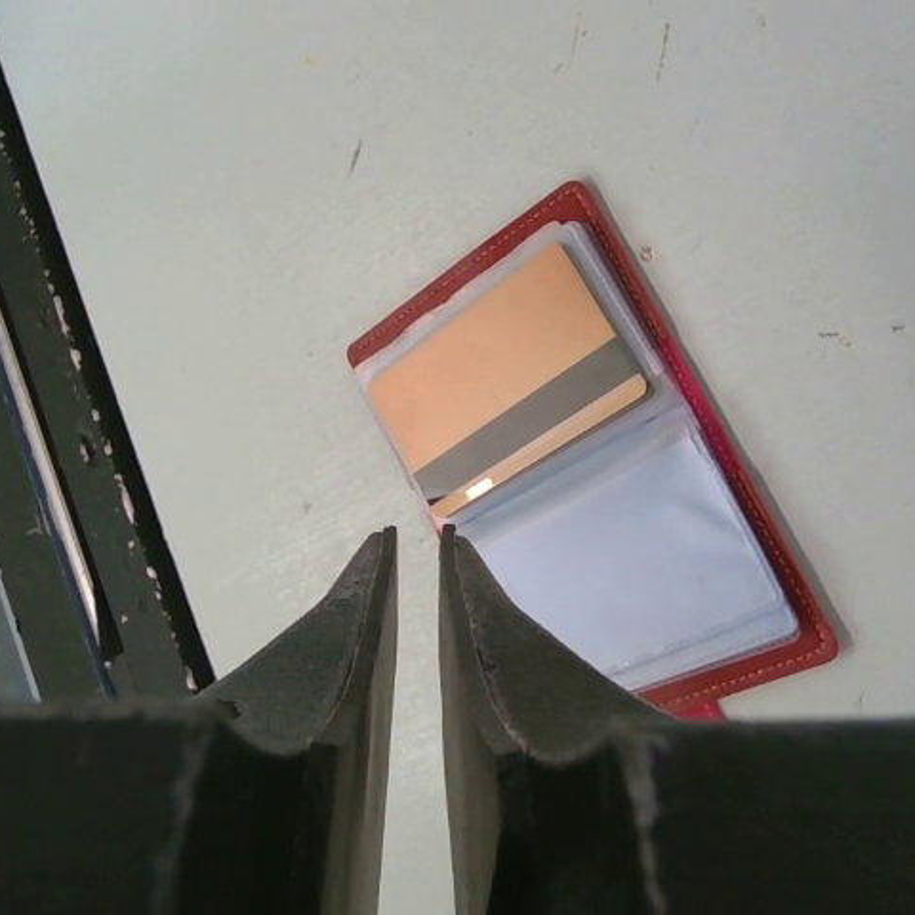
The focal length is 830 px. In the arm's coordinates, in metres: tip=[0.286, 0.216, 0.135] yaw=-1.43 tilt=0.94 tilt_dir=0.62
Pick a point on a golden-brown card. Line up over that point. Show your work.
Golden-brown card: pixel (496, 370)
Where the gripper would land: (623, 484)
Error right in the image ≈ -0.040 m
Error up in the image ≈ 0.035 m
Image right, in the arm's axes = (cos(yaw), sin(yaw)) = (cos(-1.43), sin(-1.43)) = (0.140, -0.990)
Image up, in the arm's axes = (-sin(yaw), cos(yaw)) = (0.990, 0.140)
Move = error right · image right + error up · image up = -0.040 · (0.140, -0.990) + 0.035 · (0.990, 0.140) = (0.029, 0.045) m
New position = tip + move = (0.286, 0.216) + (0.029, 0.045) = (0.315, 0.261) m
Length of the move = √(0.029² + 0.045²) = 0.054 m
Lined up already (within 0.02 m)? 0.054 ≥ 0.02, so no
